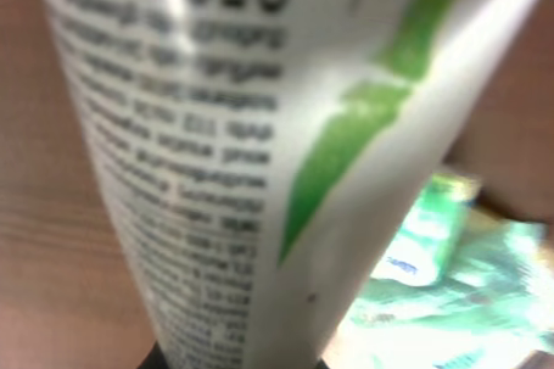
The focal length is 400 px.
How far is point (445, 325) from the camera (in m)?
0.302
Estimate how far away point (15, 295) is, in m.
0.326
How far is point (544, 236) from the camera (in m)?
0.292
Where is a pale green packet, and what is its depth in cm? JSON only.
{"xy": [414, 261], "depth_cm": 29.0}
